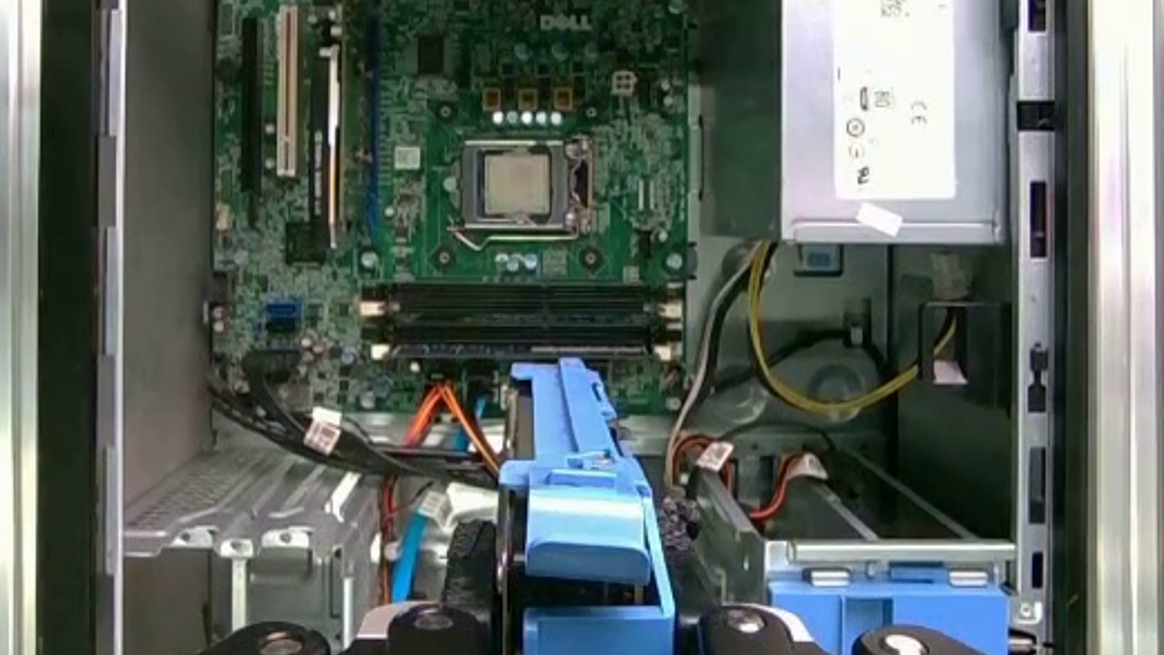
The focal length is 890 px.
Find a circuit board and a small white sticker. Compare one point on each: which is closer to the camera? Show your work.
Circuit board: pixel (452, 157), depth: about 45.3 cm
Small white sticker: pixel (892, 57), depth: about 31.2 cm
Depths: 31.2 < 45.3
Closer to the camera: small white sticker
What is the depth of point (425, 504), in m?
0.413
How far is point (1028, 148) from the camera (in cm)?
30.2
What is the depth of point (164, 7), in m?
0.371
